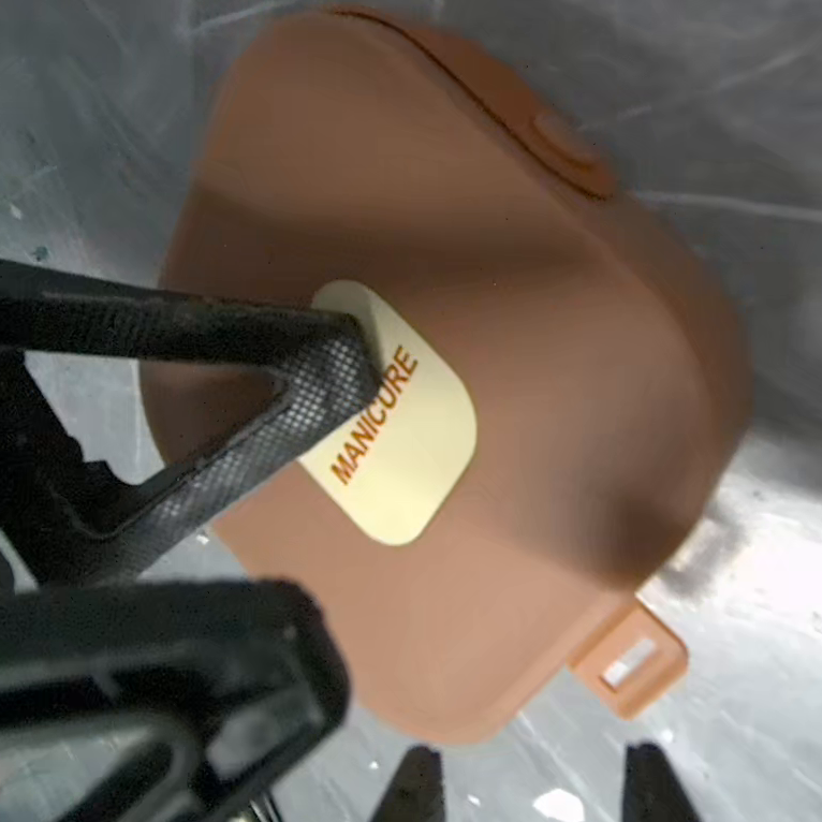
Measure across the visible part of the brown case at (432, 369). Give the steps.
Actual size ≈ 12.0 cm
Edges: (214, 109), (685, 669)
Size in pixels = sqrt((685 - 214)^2 + (669 - 109)^2) = 732 px
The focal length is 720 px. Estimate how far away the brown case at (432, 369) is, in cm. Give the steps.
Depth = focal length * actual size / size in pixels = 720 * 12.0 / 732 = 11.8 cm
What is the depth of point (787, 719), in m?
0.134
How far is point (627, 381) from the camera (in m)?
0.107
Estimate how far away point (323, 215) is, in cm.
12.0
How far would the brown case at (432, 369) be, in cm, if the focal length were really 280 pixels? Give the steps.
Depth = focal length * actual size / size in pixels = 280 * 12.0 / 732 = 4.6 cm
